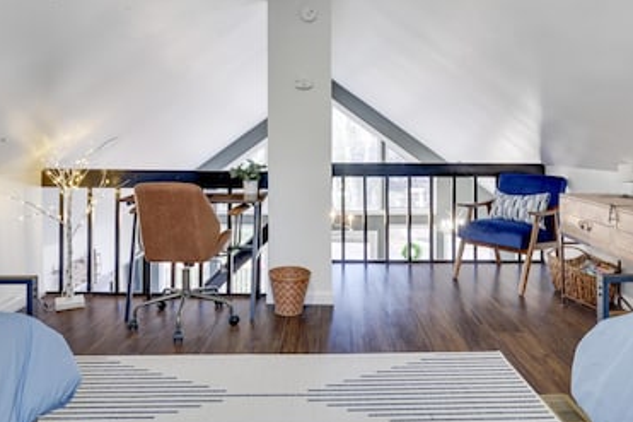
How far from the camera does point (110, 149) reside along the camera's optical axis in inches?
215

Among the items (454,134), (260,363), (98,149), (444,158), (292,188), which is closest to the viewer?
(260,363)

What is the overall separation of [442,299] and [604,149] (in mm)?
1668

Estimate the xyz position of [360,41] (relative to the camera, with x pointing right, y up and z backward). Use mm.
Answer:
(475, 1809, -5450)

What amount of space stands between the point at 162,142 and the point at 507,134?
4.02 m

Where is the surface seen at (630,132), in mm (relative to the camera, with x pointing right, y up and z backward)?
(2007, 505, -3260)

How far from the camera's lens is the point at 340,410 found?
229cm

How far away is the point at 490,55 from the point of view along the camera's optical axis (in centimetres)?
357

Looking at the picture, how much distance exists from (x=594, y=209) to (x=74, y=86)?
3605 millimetres

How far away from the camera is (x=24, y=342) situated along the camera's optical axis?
165cm

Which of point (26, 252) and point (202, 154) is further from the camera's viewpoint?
point (202, 154)

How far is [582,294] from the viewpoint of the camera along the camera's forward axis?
12.2 feet

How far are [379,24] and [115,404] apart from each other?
142 inches

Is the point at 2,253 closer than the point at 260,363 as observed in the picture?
No

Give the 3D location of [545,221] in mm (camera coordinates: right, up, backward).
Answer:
(1865, -73, -4257)

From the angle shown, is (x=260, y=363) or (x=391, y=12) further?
(x=391, y=12)

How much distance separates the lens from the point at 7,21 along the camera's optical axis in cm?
227

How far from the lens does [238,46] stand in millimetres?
5050

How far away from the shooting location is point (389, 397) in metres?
2.40

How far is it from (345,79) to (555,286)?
458 cm

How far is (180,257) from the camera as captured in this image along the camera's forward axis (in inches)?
132

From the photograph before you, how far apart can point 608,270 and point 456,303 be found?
3.64ft

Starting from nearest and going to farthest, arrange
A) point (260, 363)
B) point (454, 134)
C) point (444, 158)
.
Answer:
point (260, 363), point (454, 134), point (444, 158)
